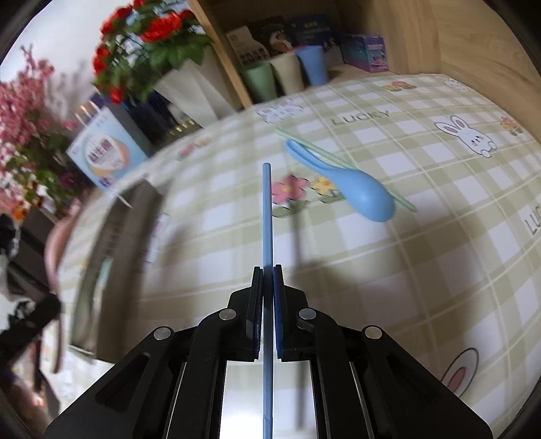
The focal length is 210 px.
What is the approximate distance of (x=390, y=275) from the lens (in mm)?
124

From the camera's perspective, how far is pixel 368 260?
0.450ft

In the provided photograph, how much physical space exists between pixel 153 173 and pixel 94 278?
253 millimetres

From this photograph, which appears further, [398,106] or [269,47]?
[269,47]

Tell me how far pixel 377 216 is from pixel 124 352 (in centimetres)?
28.3

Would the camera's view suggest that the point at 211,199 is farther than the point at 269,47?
No

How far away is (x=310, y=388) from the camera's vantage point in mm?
100

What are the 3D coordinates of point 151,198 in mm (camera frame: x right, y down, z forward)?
(-182, -41, 292)

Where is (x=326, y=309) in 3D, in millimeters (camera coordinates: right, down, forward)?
(40, 57, 129)

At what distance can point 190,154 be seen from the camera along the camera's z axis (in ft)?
1.191

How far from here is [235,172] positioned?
262 mm

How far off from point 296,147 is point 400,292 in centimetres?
18.5

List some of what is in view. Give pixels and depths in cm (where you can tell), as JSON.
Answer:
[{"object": "flowers", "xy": [142, 44]}, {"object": "chopstick", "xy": [268, 216], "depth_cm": 14.9}, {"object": "blue spoon", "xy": [365, 196], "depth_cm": 14.8}]

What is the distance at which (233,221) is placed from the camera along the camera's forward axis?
210mm

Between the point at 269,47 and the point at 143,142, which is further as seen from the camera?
the point at 143,142

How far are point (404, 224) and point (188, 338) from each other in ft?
0.536

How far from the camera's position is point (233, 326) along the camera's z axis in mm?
74

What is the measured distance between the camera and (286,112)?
0.328 meters
